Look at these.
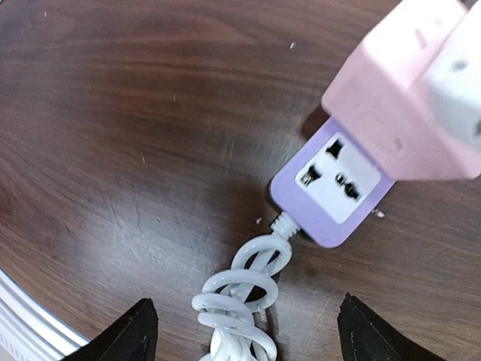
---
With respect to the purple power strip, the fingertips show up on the left side of the frame.
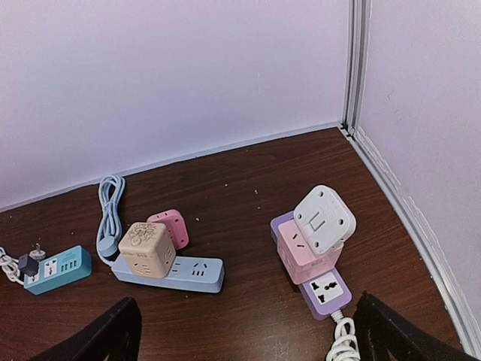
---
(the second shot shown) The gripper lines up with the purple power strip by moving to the right.
